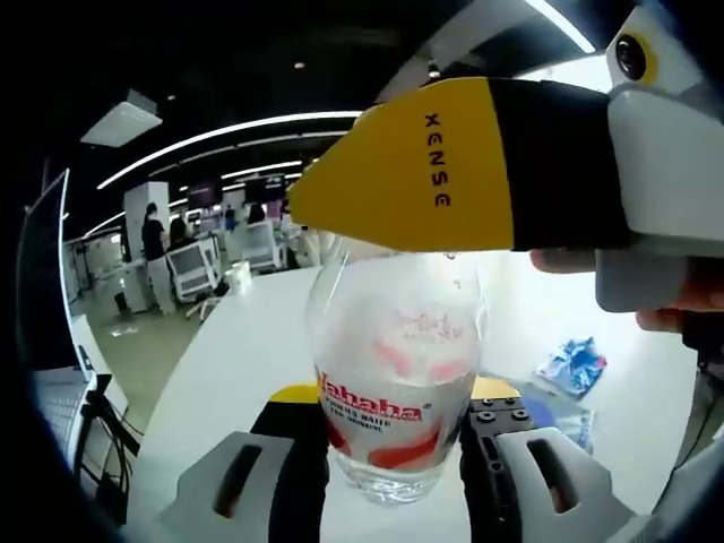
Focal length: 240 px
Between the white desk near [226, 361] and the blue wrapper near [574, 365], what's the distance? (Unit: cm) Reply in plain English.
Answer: The actual distance between the white desk near [226, 361] and the blue wrapper near [574, 365] is close to 64.3 cm.
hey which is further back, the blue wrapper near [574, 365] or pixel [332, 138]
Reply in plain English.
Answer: Of the pair the blue wrapper near [574, 365] and pixel [332, 138], the one farther out is pixel [332, 138].
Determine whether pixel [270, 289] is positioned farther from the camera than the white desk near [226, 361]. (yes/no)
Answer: Yes
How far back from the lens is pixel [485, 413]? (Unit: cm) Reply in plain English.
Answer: Pixel [485, 413] has a depth from the camera of 7.4 cm.
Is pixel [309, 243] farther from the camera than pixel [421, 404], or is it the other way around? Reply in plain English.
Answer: In this photo, of pixel [309, 243] and pixel [421, 404], the more distant one is pixel [309, 243].
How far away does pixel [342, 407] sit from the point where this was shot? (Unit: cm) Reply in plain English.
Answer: In camera coordinates, pixel [342, 407] has a depth of 6.6 cm.
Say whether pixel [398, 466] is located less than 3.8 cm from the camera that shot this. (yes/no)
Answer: No
